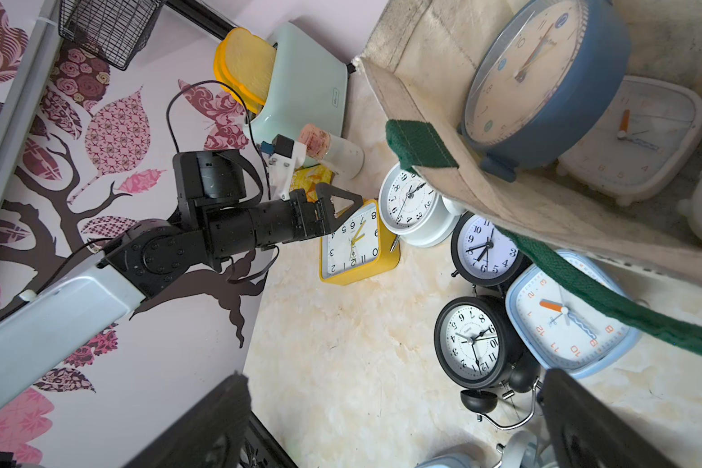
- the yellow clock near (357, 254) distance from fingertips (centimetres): 39.8
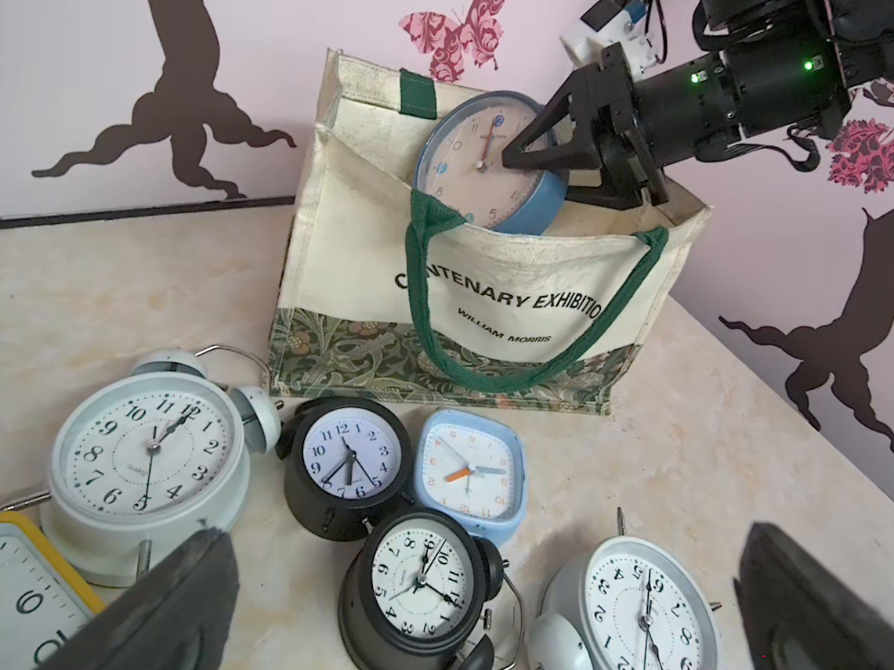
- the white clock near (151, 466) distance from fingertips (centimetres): 30.8
